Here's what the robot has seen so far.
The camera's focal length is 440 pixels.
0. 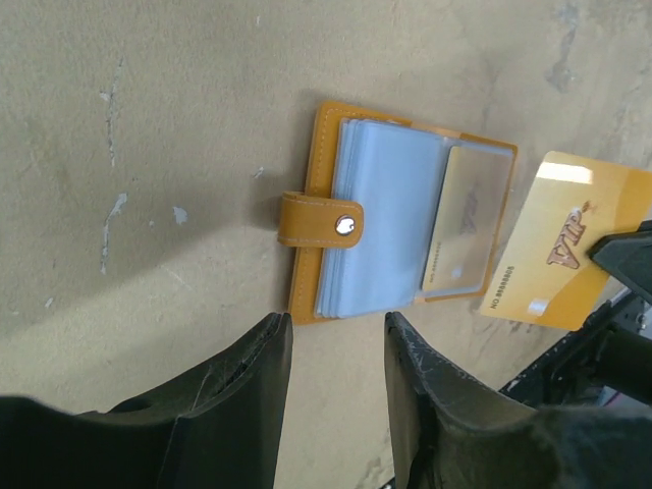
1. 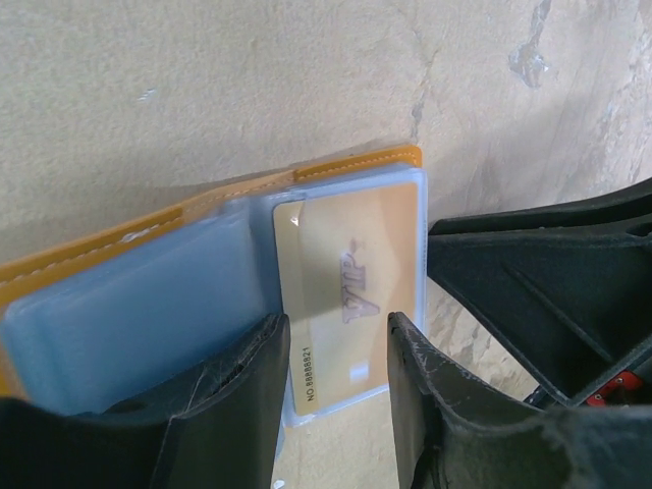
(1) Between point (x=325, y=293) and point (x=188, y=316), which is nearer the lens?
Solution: point (x=188, y=316)
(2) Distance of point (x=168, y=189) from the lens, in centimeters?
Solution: 12.5 cm
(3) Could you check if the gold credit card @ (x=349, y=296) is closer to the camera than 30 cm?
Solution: yes
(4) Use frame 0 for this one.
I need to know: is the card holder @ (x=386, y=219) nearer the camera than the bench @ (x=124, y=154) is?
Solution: no
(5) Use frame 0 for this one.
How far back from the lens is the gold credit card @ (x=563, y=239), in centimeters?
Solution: 18.9 cm
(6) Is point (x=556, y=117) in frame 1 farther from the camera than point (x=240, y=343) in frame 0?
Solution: yes
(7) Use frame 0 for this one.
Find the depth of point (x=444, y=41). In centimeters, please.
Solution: 22.6 cm
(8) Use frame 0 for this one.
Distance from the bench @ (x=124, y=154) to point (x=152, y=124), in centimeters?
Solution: 1.4 cm
